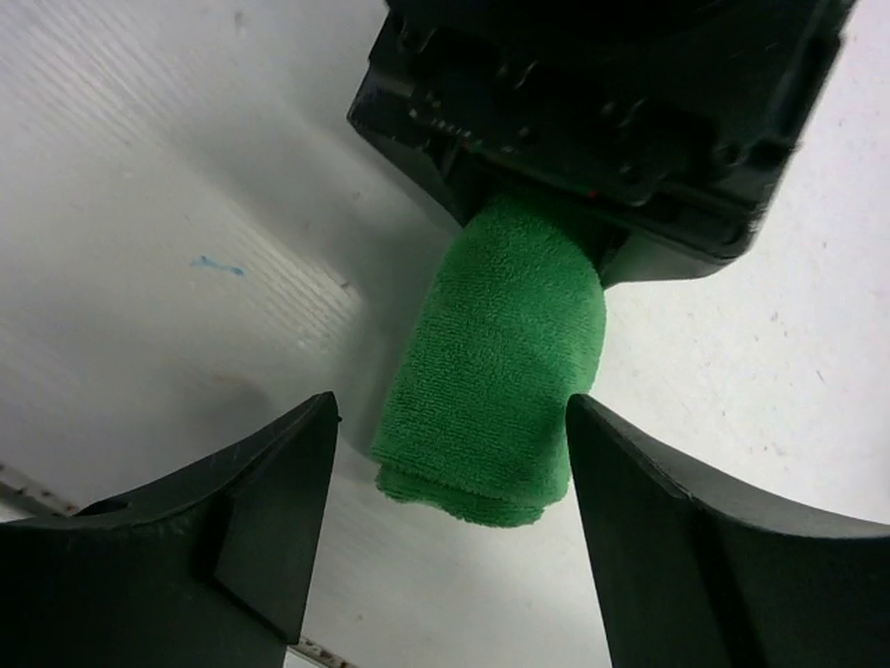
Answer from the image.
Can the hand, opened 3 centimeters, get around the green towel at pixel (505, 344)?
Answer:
nope
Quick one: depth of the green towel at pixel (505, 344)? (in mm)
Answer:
approx. 152 millimeters
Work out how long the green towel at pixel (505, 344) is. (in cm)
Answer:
approx. 8.8 centimeters
